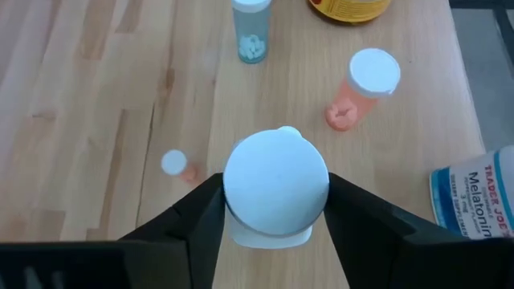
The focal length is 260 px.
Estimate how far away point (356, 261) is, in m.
0.079
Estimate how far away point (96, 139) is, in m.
0.347
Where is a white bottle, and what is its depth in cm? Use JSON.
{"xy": [471, 185], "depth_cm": 14.2}
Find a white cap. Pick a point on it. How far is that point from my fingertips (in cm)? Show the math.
Where the fingertips would meet: at (280, 188), depth ≈ 10.9 cm
White cap: at (373, 67), depth ≈ 13.7 cm
Ahead = object depth - fingertip depth = 13.7 - 10.9 = 2.8 cm
Right of the fingertips ≈ 5.2 cm
Down from the fingertips ≈ -5.8 cm
Distance = √(ahead² + right² + down²) = √(2.8² + 5.2² + (-5.8)²) = 8.3 cm
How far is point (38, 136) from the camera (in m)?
0.348
